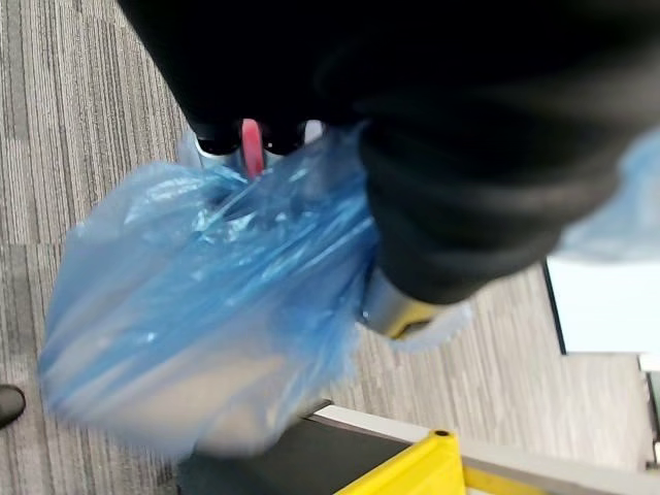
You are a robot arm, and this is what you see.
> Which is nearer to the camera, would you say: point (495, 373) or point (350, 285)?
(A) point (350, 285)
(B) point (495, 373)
A
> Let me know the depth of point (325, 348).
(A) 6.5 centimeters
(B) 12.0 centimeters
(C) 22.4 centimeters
B
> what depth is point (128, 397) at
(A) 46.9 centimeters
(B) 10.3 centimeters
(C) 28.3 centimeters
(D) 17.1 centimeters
B
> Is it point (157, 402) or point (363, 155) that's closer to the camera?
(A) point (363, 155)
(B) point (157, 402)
A
